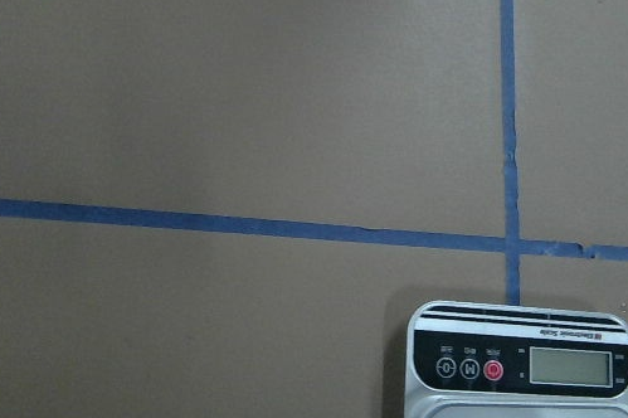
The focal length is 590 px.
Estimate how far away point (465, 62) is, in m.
0.403
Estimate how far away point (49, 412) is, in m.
0.324
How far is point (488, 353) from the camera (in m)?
0.353
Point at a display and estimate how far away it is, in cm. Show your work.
Location: (555, 365)
Endpoints: (570, 383), (571, 349)
Apparent size = √((571 - 570)² + (383 - 349)²) = 34 px
Actual size ≈ 2.1 cm
Depth = focal length × actual size / apparent size = 590 × 2.1 / 34 = 36.4 cm
